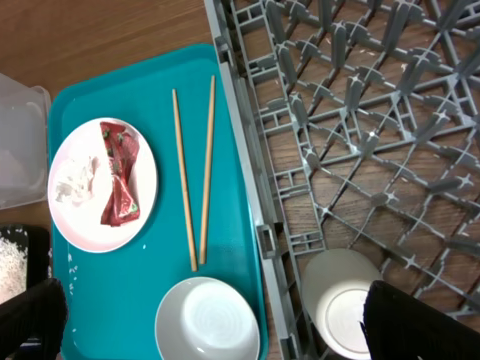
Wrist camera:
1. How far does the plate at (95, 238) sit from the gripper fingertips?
~15.7in
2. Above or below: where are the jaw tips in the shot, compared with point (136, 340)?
Above
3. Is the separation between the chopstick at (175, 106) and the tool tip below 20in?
Yes
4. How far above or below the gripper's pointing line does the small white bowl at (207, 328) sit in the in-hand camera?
10.0in down
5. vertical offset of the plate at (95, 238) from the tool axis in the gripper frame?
7.6in down
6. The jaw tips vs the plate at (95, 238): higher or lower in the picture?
Lower
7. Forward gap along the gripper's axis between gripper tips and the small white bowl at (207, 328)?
~8.2in
